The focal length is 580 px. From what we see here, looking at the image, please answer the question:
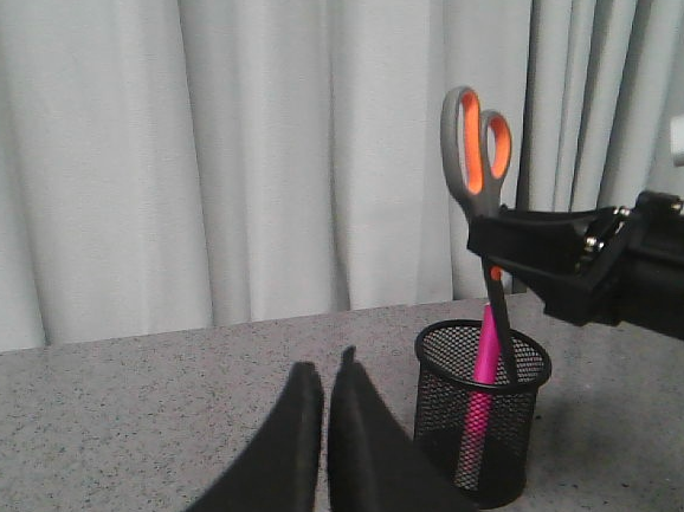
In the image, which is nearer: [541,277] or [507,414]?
[541,277]

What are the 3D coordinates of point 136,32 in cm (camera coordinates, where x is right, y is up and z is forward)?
(-17.2, 18.7, 48.2)

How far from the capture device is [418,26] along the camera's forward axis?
0.56 metres

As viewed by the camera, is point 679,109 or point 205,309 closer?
point 205,309

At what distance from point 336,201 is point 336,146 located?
6.2 centimetres

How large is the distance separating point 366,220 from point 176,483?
333mm

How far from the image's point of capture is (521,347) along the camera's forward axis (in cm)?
41.6

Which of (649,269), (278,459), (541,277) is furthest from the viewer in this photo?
(541,277)

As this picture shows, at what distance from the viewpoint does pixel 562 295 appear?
322 mm

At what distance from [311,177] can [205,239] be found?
0.415 ft

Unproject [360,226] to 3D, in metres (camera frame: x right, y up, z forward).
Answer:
(0.020, 0.033, 0.642)

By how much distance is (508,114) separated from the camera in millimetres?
678

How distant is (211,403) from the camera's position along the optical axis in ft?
1.62

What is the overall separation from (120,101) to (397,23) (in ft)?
0.89

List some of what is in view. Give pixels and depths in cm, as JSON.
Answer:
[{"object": "scissors", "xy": [484, 203], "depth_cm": 35.5}, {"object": "pen", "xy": [488, 354], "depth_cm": 40.2}, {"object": "bin", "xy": [482, 416], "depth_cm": 37.3}, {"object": "desk", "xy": [92, 427], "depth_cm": 45.8}]

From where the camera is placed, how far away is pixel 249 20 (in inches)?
20.56

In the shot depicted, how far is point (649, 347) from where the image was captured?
616 mm

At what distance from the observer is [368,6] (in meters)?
0.56
